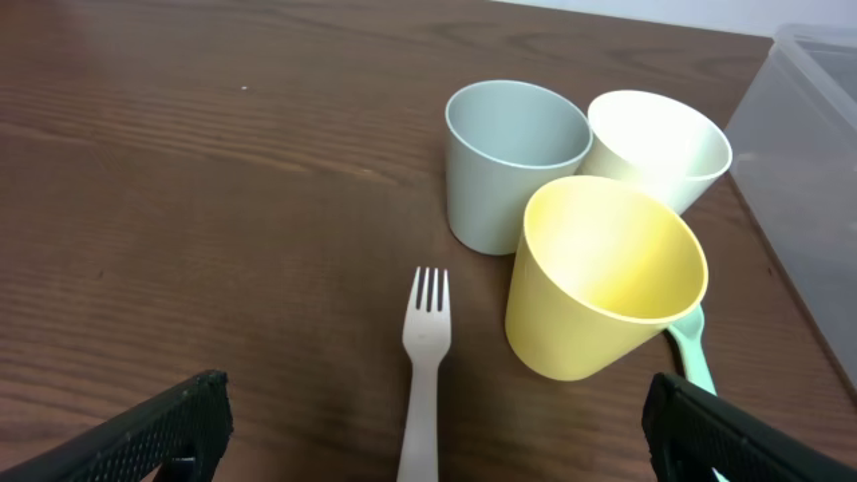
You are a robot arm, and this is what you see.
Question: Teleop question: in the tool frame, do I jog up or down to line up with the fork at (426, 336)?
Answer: Down.

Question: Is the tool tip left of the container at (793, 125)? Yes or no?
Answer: Yes.

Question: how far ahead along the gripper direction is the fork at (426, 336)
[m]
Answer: About 0.114 m.

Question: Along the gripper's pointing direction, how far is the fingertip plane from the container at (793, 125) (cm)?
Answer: About 21.0 cm.

